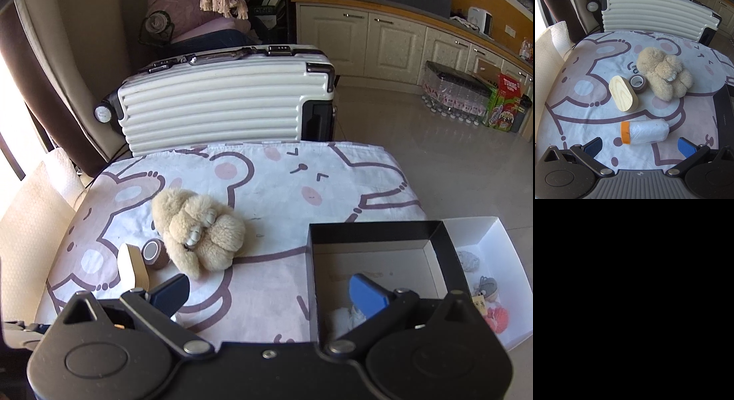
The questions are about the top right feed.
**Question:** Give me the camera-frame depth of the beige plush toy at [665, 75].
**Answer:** 23.5 cm

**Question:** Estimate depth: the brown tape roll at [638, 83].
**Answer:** 26.7 cm

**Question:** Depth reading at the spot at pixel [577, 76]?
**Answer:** 31.4 cm

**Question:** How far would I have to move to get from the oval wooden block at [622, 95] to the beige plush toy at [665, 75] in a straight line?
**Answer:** 10.0 cm

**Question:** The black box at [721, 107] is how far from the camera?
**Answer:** 23.2 cm

